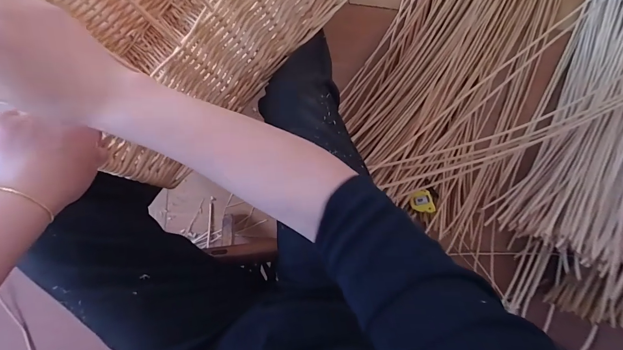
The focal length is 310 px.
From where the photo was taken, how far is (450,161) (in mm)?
786

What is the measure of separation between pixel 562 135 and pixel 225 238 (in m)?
0.843

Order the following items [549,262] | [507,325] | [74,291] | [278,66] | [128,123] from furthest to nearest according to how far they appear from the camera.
[549,262]
[278,66]
[74,291]
[128,123]
[507,325]

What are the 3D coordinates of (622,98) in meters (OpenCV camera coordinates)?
(0.676, -0.166, 0.683)

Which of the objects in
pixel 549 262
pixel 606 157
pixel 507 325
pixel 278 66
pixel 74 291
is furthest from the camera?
pixel 549 262

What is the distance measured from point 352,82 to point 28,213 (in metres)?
0.695

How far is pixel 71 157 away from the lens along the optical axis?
29.4 centimetres

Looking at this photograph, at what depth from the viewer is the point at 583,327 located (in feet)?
2.417

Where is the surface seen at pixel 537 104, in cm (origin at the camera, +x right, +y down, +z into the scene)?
(59.7, -18.6, 83.0)

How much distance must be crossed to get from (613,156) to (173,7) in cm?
96.9

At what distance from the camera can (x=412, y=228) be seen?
0.789ft

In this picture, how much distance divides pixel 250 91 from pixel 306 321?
0.340 m

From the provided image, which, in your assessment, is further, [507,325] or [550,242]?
[550,242]

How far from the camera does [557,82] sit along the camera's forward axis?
0.821 m

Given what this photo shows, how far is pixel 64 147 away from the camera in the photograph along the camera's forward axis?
28.8 cm

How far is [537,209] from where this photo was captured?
2.404 ft

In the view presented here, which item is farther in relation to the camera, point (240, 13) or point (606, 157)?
point (606, 157)

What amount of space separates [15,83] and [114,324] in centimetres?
30.6

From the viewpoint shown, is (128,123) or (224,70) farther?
(224,70)

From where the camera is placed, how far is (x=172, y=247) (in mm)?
460

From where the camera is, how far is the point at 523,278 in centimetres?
81.8

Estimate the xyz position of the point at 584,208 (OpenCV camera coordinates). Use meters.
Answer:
(0.586, 0.072, 0.675)

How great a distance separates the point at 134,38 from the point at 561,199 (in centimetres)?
94.9
